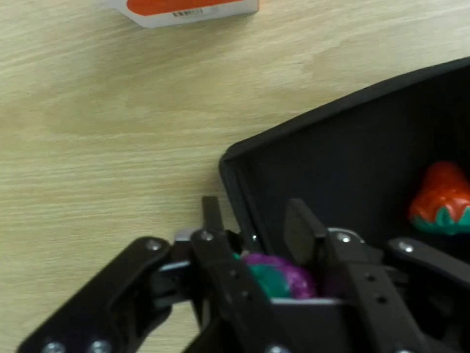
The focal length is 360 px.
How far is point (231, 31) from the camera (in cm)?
27.9
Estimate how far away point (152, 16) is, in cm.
25.7
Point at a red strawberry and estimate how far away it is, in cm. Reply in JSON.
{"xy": [450, 199], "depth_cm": 23.9}
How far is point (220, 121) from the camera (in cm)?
29.4
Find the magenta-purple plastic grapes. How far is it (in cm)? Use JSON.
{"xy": [291, 274], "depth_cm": 13.5}
